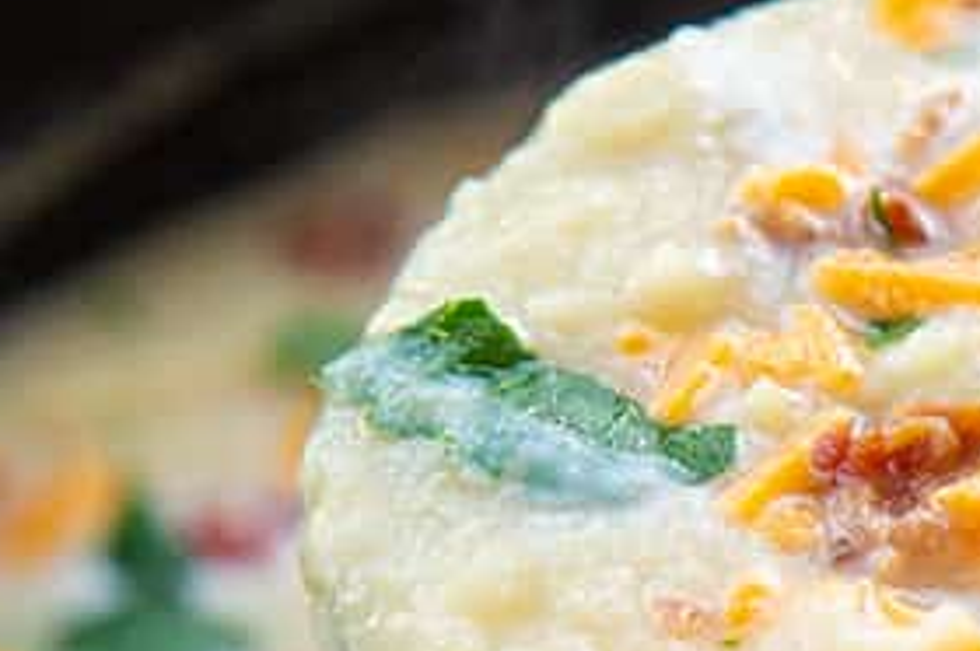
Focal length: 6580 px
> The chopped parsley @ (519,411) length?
2.2 centimeters
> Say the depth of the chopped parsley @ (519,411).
35.7 centimeters
